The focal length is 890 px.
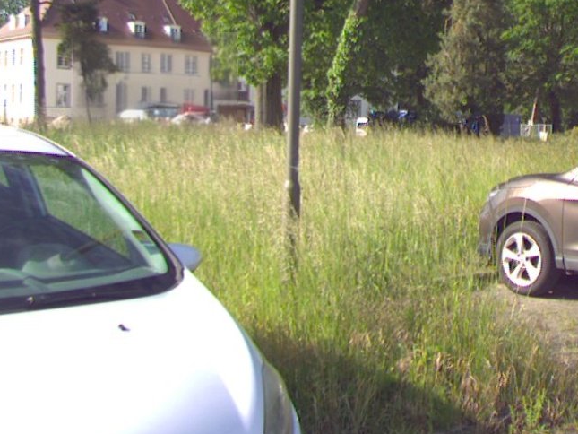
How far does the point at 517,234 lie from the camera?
324 inches

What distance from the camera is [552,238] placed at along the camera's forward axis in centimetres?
781

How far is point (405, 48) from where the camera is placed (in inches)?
1279

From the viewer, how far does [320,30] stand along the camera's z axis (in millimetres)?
31930

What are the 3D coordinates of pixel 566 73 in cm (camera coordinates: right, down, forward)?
(1837, -910, 5648)

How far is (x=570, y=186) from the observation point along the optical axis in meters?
7.67

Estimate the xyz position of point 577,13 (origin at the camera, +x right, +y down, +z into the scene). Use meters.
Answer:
(20.16, -13.63, 59.31)

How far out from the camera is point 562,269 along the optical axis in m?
8.39

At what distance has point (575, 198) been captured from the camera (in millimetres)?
7598

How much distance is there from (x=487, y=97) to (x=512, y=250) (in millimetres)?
51973

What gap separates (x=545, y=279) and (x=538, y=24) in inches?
2205

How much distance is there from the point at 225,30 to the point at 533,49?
3215cm

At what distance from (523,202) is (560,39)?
2213 inches

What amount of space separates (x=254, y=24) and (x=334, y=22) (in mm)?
4338

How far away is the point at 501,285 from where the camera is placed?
8.36m

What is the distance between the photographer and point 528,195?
8.15 metres

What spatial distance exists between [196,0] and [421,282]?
2769 cm

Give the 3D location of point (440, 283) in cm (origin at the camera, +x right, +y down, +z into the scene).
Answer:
(143, 60, 826)
